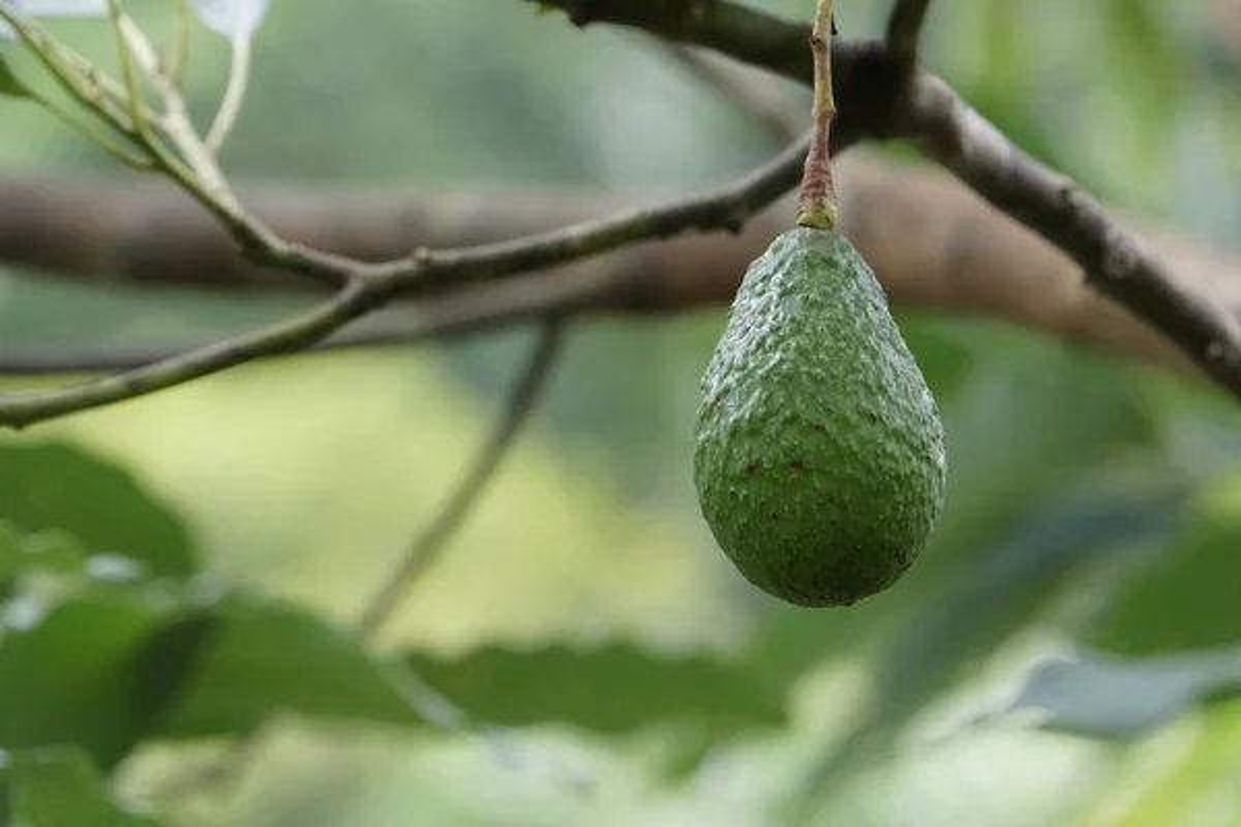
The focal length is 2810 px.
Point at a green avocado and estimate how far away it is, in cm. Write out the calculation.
Position in the image: (818, 431)
Edges: (801, 228), (830, 604)
Span in pixels = sqrt((830 - 801)^2 + (604 - 228)^2) = 377 px
Physical span: about 10.5 cm
Distance = focal length * physical span / span in pixels = 2810 * 10.5 / 377 = 78.3 cm
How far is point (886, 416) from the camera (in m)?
0.782
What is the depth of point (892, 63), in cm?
84.1
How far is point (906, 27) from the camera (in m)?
0.831
